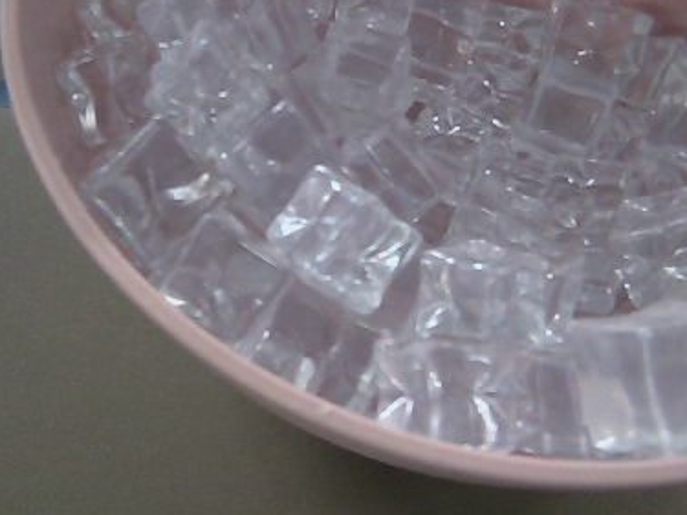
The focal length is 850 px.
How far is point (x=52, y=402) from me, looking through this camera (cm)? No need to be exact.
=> It's about 22 cm away.
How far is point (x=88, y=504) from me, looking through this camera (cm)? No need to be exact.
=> It's about 21 cm away.
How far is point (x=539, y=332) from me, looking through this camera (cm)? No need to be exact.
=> It's about 17 cm away.
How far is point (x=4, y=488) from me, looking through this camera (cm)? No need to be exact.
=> It's about 21 cm away.
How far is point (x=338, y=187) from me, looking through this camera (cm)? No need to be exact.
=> It's about 18 cm away.
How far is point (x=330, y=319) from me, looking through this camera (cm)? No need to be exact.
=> It's about 17 cm away.
